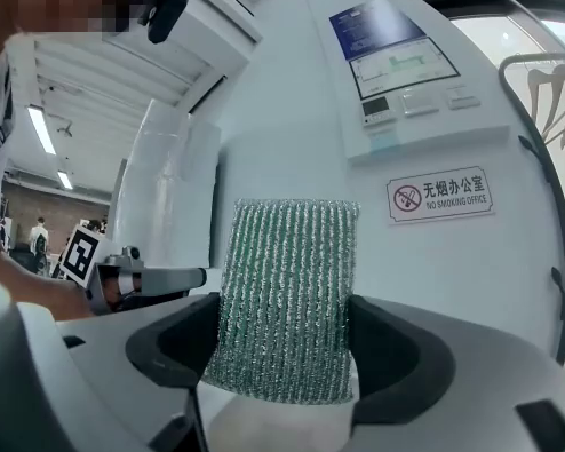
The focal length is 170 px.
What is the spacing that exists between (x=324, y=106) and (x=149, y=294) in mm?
678

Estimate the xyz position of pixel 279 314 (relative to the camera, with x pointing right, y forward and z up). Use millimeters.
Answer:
(-1, 86, -46)

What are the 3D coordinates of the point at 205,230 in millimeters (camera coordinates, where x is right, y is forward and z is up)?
(-311, 661, -22)

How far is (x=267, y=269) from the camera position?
0.094 metres

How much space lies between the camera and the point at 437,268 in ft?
0.971

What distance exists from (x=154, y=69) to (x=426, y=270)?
7.303 ft

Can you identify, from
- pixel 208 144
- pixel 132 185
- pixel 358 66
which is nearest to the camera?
pixel 358 66

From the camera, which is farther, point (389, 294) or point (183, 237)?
point (183, 237)

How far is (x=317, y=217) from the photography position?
0.326 feet

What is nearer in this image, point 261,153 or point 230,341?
point 230,341

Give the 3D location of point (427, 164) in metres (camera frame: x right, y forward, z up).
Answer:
(0.349, 0.327, 0.141)

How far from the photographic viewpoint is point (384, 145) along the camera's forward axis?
35.3 centimetres

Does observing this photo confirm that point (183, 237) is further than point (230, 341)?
Yes

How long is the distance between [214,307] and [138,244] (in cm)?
59.2

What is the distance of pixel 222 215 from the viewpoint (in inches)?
29.69

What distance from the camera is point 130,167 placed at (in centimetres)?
46.0

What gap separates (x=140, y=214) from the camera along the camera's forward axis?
0.484 metres

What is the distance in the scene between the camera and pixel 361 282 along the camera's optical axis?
39.5 cm

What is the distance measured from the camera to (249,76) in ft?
2.753

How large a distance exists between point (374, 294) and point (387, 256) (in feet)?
0.308

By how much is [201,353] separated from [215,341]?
0.045ft

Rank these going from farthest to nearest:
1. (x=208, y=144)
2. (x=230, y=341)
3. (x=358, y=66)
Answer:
(x=208, y=144) > (x=358, y=66) > (x=230, y=341)

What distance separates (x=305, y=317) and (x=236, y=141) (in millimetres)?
881
